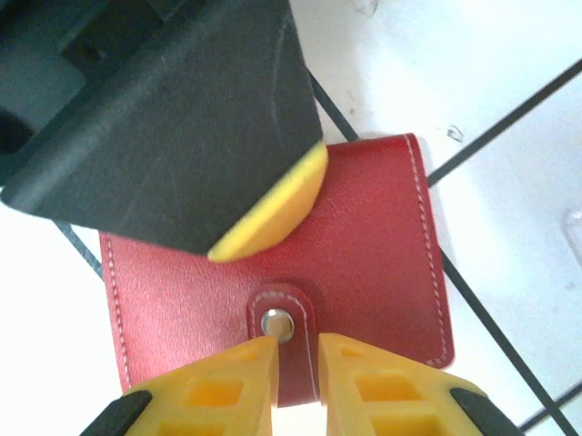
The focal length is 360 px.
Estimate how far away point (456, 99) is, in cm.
12.6
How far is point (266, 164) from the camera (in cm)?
7.2
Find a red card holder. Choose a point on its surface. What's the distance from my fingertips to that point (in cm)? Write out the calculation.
Where the fingertips would meet: at (298, 354), depth ≈ 9.3 cm
Red card holder: at (356, 272), depth ≈ 11.2 cm
Ahead = object depth − fingertip depth = 11.2 − 9.3 = 1.9 cm
Right of the fingertips ≈ 1.9 cm
Down from the fingertips ≈ -1.8 cm
Straight-line distance = √(ahead² + right² + down²) = √(1.9² + 1.9² + (-1.8)²) = 3.2 cm
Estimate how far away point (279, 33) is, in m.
0.062
